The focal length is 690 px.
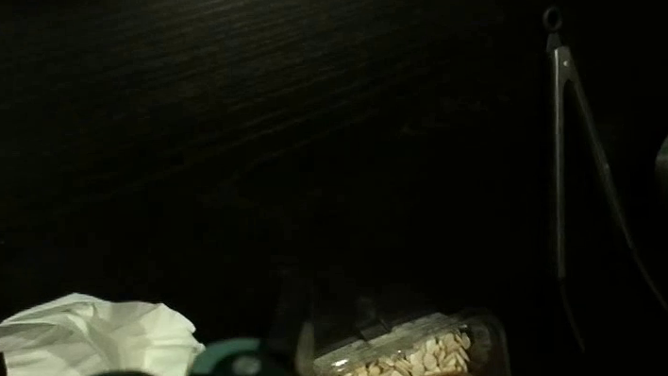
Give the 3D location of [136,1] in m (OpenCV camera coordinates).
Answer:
(-0.140, -0.132, 0.507)

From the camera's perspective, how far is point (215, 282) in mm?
554

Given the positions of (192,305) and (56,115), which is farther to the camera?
(192,305)

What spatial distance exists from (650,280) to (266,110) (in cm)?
40.8

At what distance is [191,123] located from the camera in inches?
20.95

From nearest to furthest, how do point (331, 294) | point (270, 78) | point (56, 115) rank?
point (56, 115) → point (270, 78) → point (331, 294)

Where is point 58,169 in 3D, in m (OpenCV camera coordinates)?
(-0.195, -0.013, 0.504)

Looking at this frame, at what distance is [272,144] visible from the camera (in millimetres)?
556

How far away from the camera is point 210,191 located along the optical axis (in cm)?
54.4

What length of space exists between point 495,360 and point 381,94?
25.7cm

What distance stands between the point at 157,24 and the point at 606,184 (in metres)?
0.427

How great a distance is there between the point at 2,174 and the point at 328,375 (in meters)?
0.288

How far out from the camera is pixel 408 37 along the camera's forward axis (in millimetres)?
586

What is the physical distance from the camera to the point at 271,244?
566 mm

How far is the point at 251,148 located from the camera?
0.550m

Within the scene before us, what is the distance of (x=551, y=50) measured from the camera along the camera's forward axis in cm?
62.8

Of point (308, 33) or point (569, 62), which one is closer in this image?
point (308, 33)

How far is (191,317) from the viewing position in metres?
0.550

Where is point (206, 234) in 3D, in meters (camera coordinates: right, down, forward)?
(-0.100, 0.037, 0.546)

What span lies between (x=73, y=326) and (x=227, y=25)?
0.242 metres

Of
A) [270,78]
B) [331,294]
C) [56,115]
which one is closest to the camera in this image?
[56,115]

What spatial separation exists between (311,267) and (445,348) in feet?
0.457

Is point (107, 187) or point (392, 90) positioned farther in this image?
point (392, 90)
